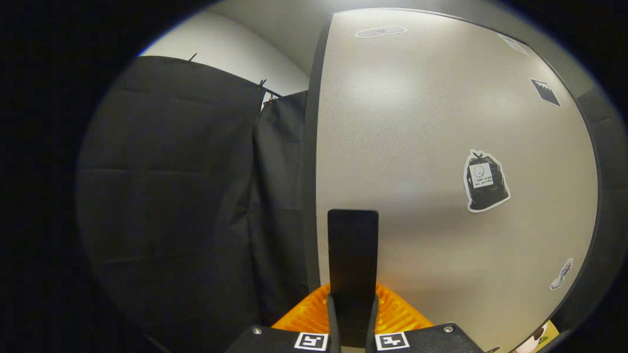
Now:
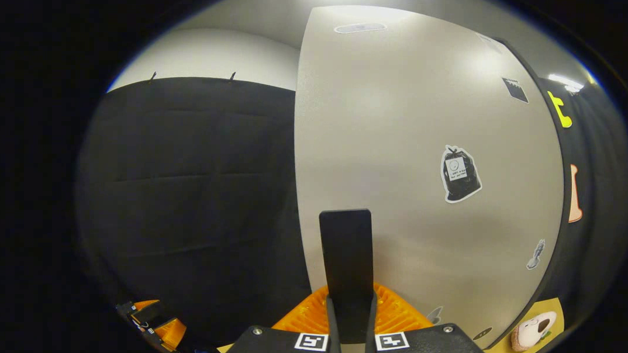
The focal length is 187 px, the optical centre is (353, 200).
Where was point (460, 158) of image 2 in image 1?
[486, 164]
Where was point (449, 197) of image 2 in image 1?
[472, 205]
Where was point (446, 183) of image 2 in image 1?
[469, 191]
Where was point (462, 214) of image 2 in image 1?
[485, 225]
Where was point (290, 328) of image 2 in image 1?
on the gripper
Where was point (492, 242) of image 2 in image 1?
[507, 252]
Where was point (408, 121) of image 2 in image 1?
[430, 116]
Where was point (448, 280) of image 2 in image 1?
[462, 296]
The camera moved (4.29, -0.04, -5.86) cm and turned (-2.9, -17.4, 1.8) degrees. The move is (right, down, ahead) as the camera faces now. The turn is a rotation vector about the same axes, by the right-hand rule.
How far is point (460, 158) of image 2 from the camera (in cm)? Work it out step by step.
Match in image 1: (486, 164)
Lens distortion: too large to triangulate
Depth: about 14.1 cm
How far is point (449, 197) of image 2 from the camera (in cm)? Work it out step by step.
Match in image 1: (472, 205)
Lens distortion: too large to triangulate
Depth: about 15.2 cm
